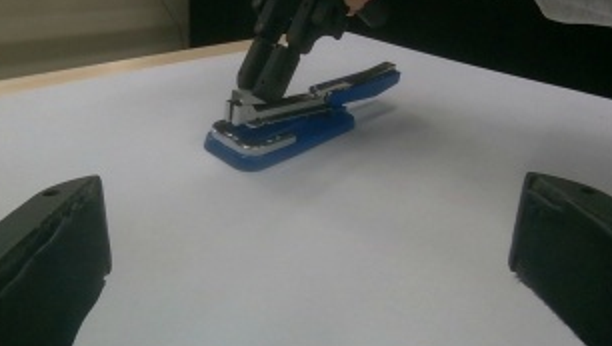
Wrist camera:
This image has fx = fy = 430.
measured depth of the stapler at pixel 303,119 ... 0.348 m
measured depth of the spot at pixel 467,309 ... 0.215 m
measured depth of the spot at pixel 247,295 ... 0.201 m
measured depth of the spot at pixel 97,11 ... 1.470 m
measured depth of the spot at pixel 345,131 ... 0.373 m
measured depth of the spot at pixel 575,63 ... 0.754 m
